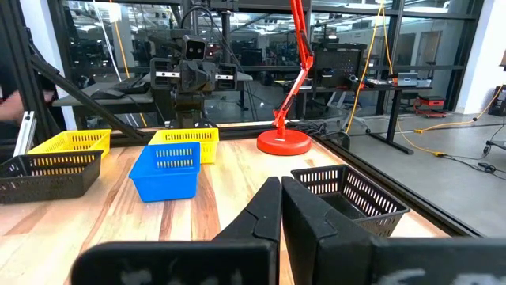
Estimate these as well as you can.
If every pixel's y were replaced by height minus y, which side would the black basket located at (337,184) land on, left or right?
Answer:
Right
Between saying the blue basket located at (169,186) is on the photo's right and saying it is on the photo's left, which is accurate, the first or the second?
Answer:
The second
